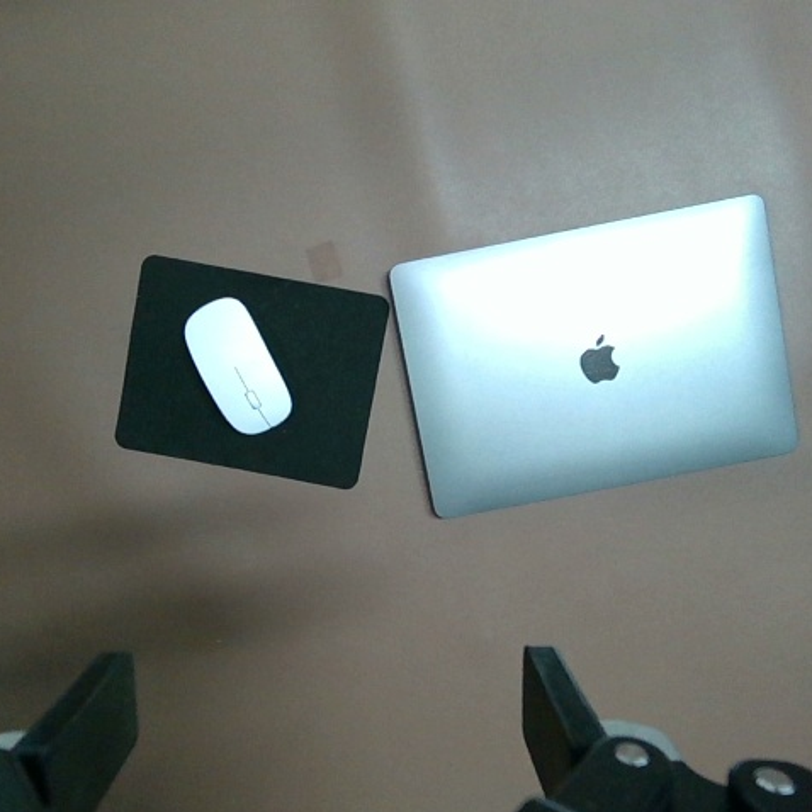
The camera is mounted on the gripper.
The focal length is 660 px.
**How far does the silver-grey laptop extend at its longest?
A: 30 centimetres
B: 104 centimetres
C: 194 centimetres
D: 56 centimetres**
A: 30 centimetres

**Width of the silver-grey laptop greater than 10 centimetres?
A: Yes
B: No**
A: Yes

